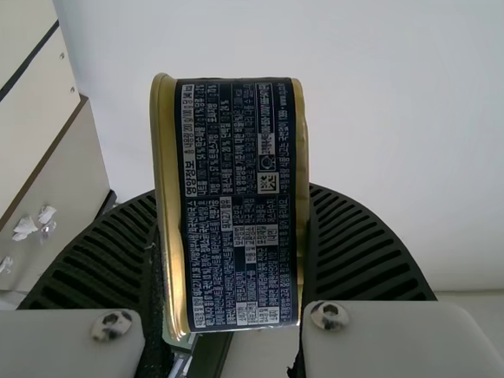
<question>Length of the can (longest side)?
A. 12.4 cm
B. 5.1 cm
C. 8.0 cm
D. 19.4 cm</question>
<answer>C</answer>
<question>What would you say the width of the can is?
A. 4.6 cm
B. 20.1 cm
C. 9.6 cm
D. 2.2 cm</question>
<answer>A</answer>
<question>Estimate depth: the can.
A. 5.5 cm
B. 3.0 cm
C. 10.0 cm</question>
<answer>C</answer>
